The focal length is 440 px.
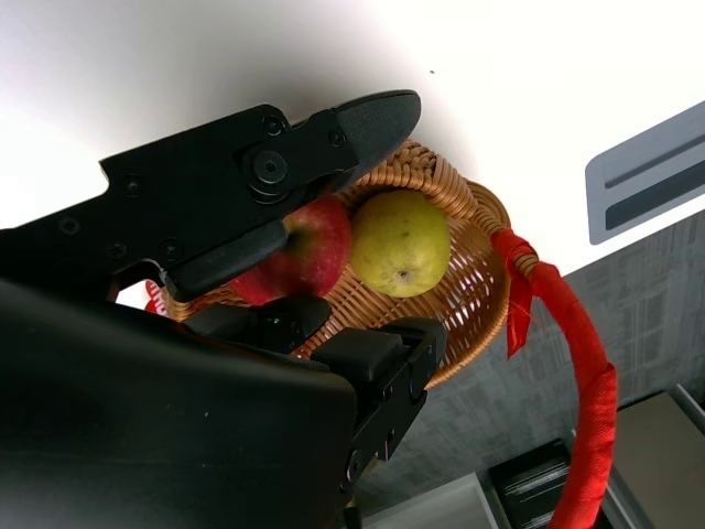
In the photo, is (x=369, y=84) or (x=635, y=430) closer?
(x=369, y=84)

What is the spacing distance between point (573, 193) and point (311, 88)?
0.702 ft

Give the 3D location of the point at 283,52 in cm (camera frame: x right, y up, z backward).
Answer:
(-3.5, 10.6, -21.3)

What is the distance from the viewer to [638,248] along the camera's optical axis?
1563 mm

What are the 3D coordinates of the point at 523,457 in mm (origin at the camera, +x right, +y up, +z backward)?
(1160, -1312, -2973)

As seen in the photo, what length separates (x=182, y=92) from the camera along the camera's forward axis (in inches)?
8.39

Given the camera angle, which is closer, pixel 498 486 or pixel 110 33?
pixel 110 33

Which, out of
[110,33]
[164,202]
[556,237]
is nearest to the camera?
[164,202]

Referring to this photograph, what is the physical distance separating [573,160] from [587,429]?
19.8 centimetres

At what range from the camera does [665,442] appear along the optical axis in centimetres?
253.9

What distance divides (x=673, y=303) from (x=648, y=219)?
195.5 cm

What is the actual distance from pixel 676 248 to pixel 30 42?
1.975 meters

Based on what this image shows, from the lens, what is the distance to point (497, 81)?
0.822ft

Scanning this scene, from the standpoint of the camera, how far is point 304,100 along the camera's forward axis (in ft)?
0.762

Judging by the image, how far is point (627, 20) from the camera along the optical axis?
9.54 inches

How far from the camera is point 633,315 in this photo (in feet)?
6.249

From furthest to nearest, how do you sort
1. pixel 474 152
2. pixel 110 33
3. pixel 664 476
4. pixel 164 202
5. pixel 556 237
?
pixel 664 476 → pixel 556 237 → pixel 474 152 → pixel 110 33 → pixel 164 202

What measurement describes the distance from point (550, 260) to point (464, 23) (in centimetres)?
22.3

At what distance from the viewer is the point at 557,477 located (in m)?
2.817

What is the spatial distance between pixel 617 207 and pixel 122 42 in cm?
35.6

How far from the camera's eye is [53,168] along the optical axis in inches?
8.69

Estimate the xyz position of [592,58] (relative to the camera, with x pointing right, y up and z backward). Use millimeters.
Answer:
(140, 123, -254)
